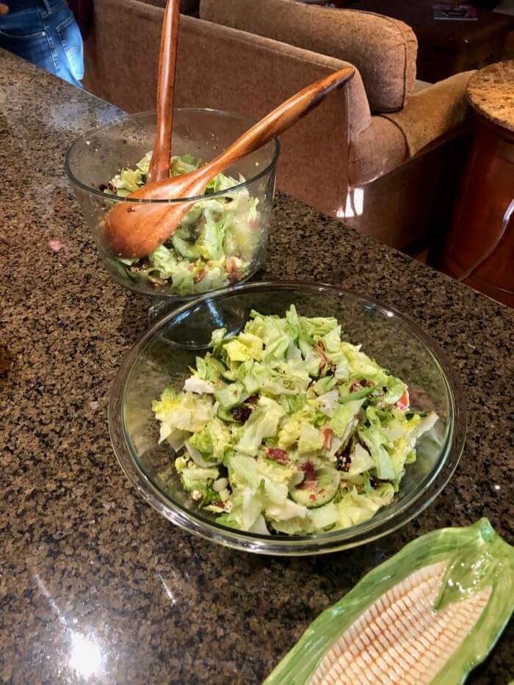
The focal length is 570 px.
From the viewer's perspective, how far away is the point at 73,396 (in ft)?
2.65

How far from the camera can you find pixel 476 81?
2.04m

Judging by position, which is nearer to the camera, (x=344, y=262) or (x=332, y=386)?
(x=332, y=386)

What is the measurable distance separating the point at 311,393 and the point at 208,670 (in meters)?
0.30

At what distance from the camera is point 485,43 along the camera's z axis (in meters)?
3.81

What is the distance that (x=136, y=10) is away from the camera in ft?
8.18

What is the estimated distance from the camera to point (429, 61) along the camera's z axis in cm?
386

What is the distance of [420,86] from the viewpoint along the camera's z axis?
8.22 feet

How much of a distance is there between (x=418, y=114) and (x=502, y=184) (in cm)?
39

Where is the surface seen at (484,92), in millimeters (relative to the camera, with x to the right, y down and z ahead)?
(778, -857, 1969)

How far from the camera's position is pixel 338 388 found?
67 centimetres

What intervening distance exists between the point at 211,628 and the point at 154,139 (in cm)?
79

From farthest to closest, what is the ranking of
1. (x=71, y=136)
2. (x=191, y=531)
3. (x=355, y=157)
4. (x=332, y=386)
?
(x=355, y=157) > (x=71, y=136) > (x=332, y=386) > (x=191, y=531)

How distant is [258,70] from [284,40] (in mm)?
133

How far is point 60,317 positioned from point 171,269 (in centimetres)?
25

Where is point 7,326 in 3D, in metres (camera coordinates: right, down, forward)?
(-0.40, -0.03, 0.92)

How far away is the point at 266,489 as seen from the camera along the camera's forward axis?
1.84 ft

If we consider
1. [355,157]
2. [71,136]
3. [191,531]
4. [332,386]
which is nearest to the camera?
[191,531]

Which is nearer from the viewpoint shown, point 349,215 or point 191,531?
point 191,531

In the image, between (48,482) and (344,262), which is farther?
(344,262)

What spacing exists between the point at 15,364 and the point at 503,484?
69cm

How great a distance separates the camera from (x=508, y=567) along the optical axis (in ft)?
1.80

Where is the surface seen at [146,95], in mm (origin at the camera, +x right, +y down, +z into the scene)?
(-529, -1184, 2750)
